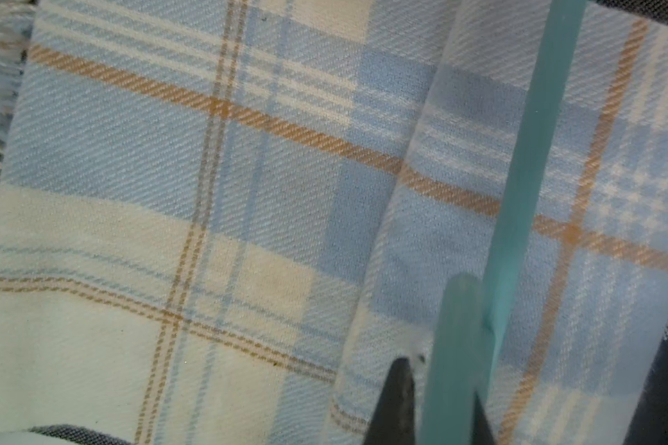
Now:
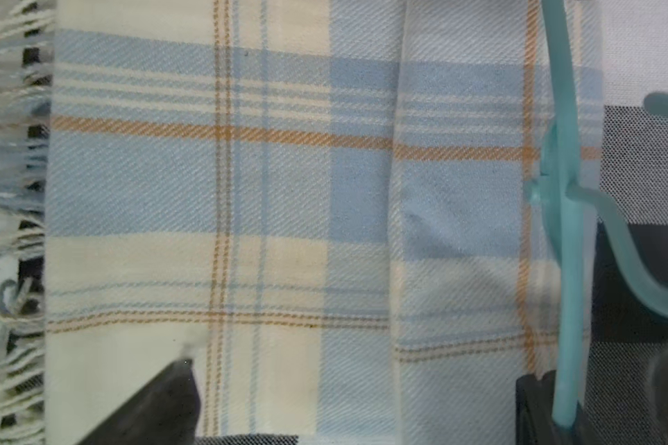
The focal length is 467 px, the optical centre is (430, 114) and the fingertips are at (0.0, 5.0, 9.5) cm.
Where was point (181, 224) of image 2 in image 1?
[154, 201]
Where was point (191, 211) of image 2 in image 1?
[168, 189]
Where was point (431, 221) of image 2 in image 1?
[418, 274]
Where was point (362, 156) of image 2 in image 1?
[377, 178]
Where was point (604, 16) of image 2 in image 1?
out of view
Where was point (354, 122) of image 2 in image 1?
[377, 134]
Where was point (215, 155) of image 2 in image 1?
[205, 132]
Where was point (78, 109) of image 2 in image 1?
[58, 42]
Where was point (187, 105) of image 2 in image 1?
[184, 64]
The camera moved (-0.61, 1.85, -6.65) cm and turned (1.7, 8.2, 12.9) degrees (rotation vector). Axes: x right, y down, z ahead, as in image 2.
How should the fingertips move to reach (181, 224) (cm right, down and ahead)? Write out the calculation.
In image 1: (154, 201)
Lens distortion: small
With the camera's turn undone = (154, 201) rotated by (-1.7, -8.2, -12.9) degrees = (85, 299)
Shift in x = 85 − 181 = -96 px
Pixels from centre = 85 − 430 = -345 px
Depth = (focal length × move right − pixels from centre × move ahead) / shift = (467 × (-0.61) − (-345) × (-6.65)) / (-96) = (-284.87 − 2294.25) / (-96) = -2579.12 / (-96) = 26.9 cm
Right of the camera ≈ -14.4 cm
Down from the camera ≈ 5.9 cm
From the fingertips = (right, down, depth) − fingertips = (-14.4, 5.9, 26.9) − (0.0, 5.0, 9.5) = (-14.4, 0.9, 17.4) cm
Between the fingers? no
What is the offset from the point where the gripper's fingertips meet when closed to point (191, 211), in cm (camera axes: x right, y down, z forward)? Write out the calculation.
In image 1: (168, 189)
Lens distortion: small
With the camera's turn undone = (168, 189) rotated by (-1.7, -8.2, -12.9) degrees = (98, 282)
Shift in x = 98 − 191 = -93 px
Pixels from centre = 98 − 430 = -332 px
Depth = (focal length × move right − pixels from centre × move ahead) / shift = (467 × (-0.61) − (-332) × (-6.65)) / (-93) = (-284.87 − 2207.8) / (-93) = -2492.67 / (-93) = 26.8 cm
Right of the camera ≈ -13.7 cm
Down from the camera ≈ 5.2 cm
From the fingertips = (right, down, depth) − fingertips = (-13.7, 5.2, 26.8) − (0.0, 5.0, 9.5) = (-13.7, 0.2, 17.3) cm
Between the fingers? no
